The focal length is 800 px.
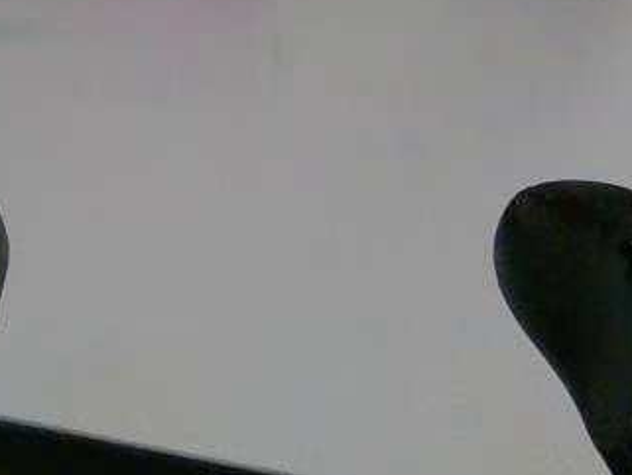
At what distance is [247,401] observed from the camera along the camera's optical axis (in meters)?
0.18

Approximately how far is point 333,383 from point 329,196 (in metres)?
0.09

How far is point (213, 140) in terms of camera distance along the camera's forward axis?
0.951 feet

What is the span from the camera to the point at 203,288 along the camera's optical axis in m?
0.21

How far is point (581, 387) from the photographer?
0.10 meters

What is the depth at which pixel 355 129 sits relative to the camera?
32.6cm

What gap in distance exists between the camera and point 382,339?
0.21 metres

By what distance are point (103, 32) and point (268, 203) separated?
165 millimetres

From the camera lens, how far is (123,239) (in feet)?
0.74

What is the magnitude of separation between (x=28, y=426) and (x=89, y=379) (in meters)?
0.02

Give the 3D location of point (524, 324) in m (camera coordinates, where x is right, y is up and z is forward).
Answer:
(0.026, -0.011, 0.107)

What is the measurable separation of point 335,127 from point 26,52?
0.14 metres

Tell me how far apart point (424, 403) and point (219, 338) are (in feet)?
0.17

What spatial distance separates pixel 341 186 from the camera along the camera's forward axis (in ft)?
0.92

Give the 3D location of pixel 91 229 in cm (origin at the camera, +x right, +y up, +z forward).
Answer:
(-6.6, 0.2, 22.7)

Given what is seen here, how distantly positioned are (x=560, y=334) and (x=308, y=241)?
0.15 meters

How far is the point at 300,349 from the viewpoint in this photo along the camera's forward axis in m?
0.20

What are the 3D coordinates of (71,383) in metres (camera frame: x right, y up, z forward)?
(-0.055, -0.033, 0.177)
